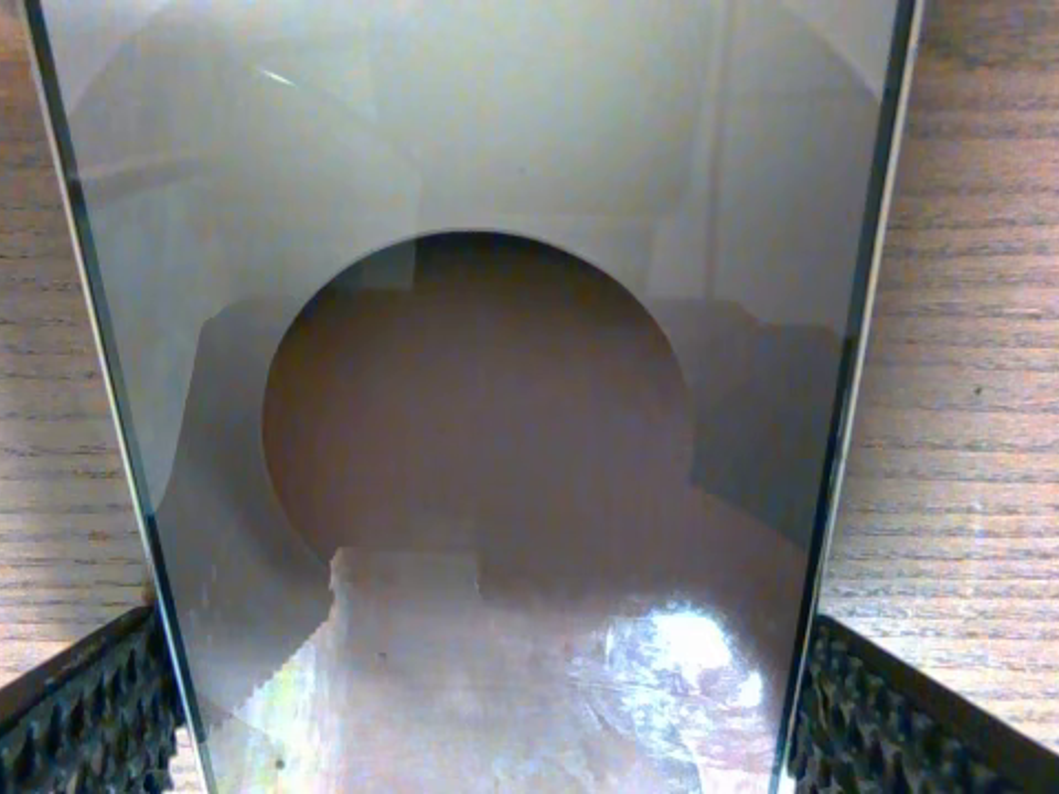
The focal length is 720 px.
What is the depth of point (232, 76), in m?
0.06
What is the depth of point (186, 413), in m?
0.08
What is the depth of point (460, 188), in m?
0.07
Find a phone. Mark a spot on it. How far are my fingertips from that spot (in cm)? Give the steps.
Where the fingertips would meet: pixel (492, 651), depth ≈ 9.5 cm
Phone: pixel (477, 228), depth ≈ 6.8 cm
Forward = object depth − fingertip depth = 6.8 − 9.5 = -2.7 cm
Right of the fingertips ≈ -0.1 cm
Down from the fingertips ≈ -5.0 cm
Straight-line distance = √(forward² + right² + down²) = √((-2.7)² + (-0.1)² + (-5.0)²) = 5.7 cm
